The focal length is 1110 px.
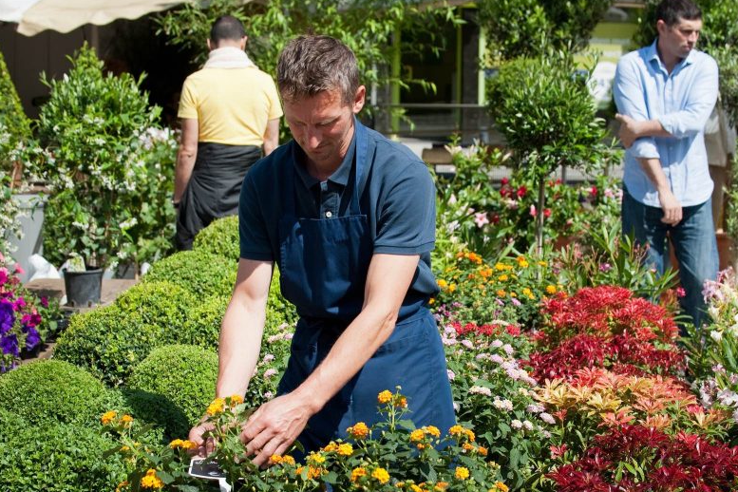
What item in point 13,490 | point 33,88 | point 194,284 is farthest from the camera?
point 33,88

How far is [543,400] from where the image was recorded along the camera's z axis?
3.60 m

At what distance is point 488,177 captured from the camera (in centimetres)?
747

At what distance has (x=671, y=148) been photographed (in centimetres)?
526

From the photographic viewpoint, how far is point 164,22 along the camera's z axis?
1010 centimetres

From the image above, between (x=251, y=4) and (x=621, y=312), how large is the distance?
26.6 feet

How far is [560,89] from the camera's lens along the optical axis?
6340 millimetres

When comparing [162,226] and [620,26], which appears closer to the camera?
[162,226]

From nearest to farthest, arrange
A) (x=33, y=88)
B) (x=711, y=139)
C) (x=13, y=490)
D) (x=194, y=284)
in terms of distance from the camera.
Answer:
(x=13, y=490) → (x=194, y=284) → (x=711, y=139) → (x=33, y=88)

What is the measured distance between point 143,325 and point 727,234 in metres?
3.89

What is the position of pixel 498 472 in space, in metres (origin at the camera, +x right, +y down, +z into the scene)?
(0.33, 0.58, 2.81)

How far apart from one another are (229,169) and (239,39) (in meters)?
0.71

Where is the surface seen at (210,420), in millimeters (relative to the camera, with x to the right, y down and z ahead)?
(-362, 399, 2545)

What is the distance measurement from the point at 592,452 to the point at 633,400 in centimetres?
38

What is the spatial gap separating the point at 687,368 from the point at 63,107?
4345 mm

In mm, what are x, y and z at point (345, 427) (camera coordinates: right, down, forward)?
(-58, 447, 2724)

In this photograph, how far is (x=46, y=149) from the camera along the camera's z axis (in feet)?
23.3

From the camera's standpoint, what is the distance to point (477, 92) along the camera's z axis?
16833 mm

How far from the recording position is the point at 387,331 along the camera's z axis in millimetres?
2571

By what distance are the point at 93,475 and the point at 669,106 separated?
3347mm

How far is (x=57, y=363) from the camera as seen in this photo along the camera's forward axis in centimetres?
372

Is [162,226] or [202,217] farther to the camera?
[162,226]

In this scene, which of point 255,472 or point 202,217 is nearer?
point 255,472
